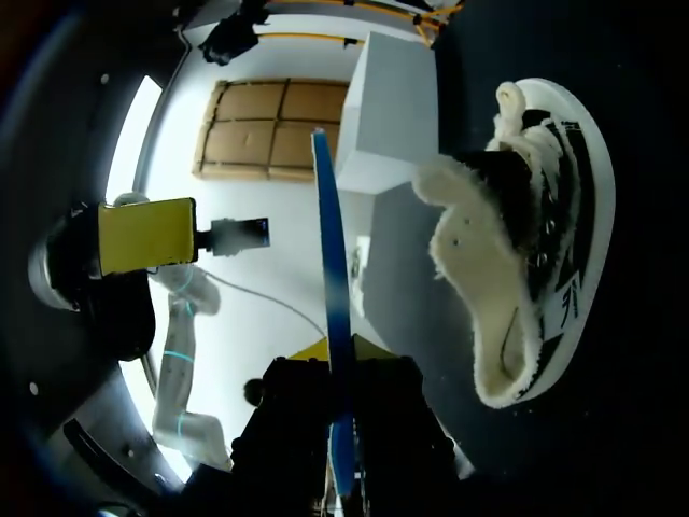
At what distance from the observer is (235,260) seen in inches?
56.87

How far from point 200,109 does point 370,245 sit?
1783 millimetres

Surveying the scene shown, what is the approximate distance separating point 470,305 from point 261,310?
4.998 feet

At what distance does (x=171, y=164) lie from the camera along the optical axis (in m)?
1.296

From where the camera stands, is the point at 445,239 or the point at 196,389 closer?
the point at 445,239

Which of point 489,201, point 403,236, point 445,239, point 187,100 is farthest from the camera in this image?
point 187,100

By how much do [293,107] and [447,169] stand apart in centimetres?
160.0

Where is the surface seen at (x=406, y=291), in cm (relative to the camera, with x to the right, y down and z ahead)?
(11.8, 6.8, 42.3)

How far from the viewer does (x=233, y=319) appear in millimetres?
1444

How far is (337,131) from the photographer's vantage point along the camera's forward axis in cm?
132.2

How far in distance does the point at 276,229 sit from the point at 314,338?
2.631 ft

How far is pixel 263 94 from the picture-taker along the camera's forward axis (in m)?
1.253

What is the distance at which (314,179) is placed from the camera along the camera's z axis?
1372 mm

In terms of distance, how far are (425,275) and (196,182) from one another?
65.67 inches

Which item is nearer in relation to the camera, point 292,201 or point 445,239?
point 445,239

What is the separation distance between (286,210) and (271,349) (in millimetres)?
996

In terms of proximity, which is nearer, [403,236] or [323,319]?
[403,236]

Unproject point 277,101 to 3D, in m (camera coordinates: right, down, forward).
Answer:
(-0.468, -1.068, 1.274)

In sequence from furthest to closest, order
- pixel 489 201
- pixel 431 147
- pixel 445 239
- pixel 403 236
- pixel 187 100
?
pixel 187 100
pixel 403 236
pixel 431 147
pixel 445 239
pixel 489 201

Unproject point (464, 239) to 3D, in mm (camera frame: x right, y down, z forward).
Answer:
(85, -11, 147)

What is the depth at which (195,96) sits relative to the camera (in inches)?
49.41

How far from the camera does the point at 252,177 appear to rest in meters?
1.372

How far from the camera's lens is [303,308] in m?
1.556
